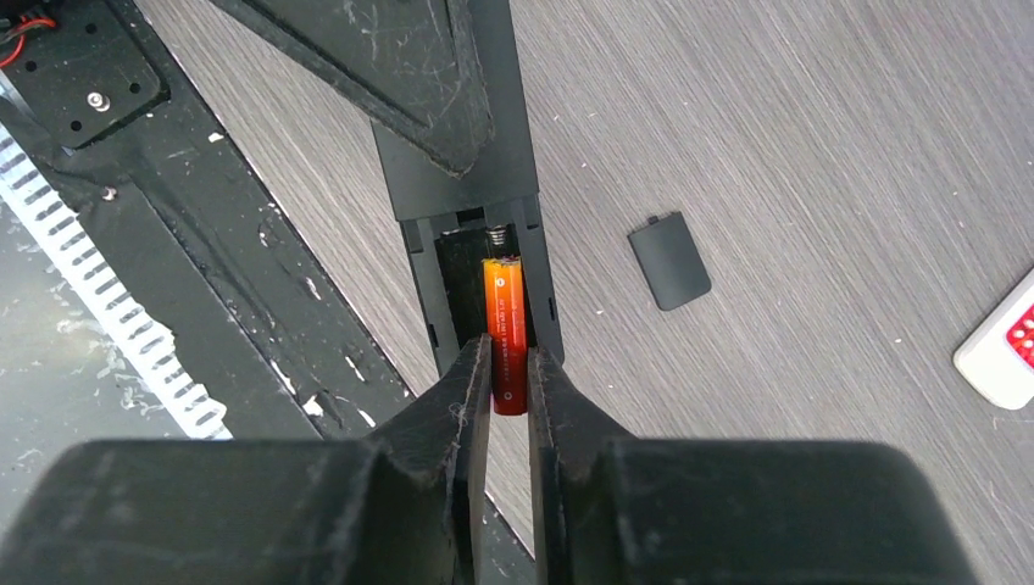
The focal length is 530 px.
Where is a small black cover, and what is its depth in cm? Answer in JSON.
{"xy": [666, 250], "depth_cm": 33.9}
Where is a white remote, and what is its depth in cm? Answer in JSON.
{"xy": [996, 352], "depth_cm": 35.3}
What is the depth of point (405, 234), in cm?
13.8
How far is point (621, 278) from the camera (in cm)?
34.4
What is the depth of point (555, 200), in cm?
33.7
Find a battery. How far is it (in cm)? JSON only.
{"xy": [504, 277], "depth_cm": 13.5}
